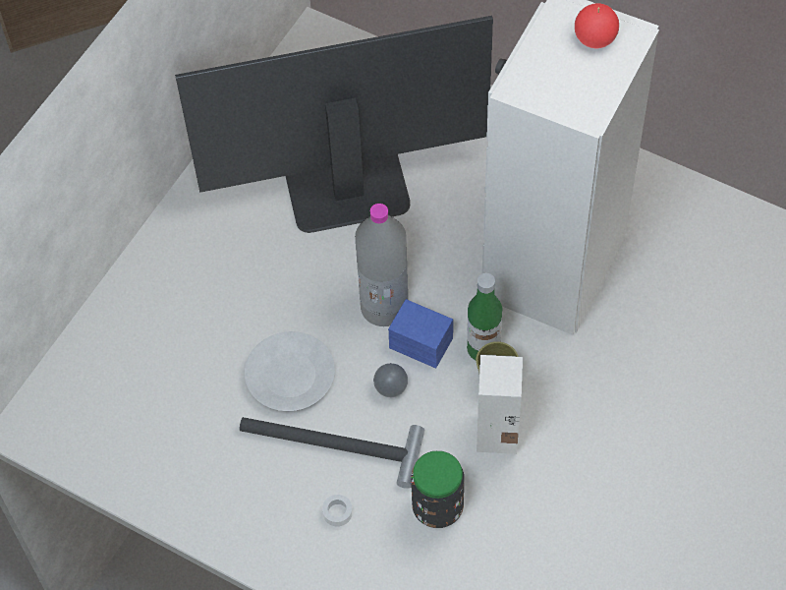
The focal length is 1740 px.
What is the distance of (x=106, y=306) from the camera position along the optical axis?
125.78 inches

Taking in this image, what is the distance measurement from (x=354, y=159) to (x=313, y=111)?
0.482ft

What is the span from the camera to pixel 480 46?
303.5 centimetres

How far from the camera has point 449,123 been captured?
126.19 inches

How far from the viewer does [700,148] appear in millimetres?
4409

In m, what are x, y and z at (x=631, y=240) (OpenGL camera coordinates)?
(0.444, 0.102, -3.240)

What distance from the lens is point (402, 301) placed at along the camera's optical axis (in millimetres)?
3112

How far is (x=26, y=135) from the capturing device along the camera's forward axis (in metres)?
2.769

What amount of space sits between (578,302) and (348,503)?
53.5 cm

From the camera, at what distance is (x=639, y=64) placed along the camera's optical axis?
8.852 ft

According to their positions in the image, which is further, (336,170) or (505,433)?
(336,170)

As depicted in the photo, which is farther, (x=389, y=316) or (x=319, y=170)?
(x=319, y=170)

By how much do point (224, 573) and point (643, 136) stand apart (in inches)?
77.78

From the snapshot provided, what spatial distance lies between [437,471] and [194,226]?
0.744 metres

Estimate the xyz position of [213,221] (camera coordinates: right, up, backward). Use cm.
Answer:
(-33.9, 13.8, -328.5)

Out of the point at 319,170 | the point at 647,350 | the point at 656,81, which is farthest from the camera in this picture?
the point at 656,81

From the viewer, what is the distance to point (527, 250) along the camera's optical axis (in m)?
2.978

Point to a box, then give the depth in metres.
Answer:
[499, 403], 2.862 metres
